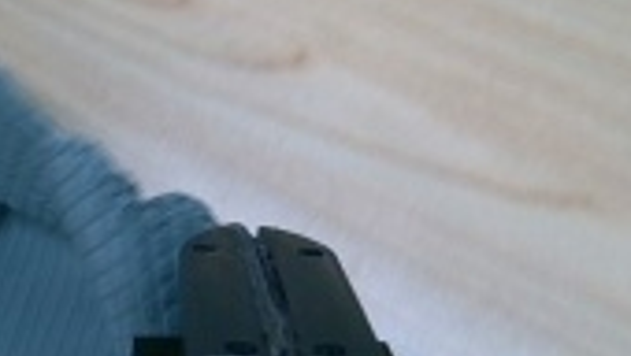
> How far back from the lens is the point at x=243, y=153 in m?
0.167 meters.
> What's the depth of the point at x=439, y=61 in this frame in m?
0.185 meters.
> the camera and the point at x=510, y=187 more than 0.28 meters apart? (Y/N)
N.
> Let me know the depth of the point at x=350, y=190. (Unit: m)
0.163 meters.
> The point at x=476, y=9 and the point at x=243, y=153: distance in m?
0.066 meters.
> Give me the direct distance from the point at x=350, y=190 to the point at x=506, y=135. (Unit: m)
0.035 meters.
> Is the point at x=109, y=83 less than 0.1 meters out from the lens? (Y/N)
N.
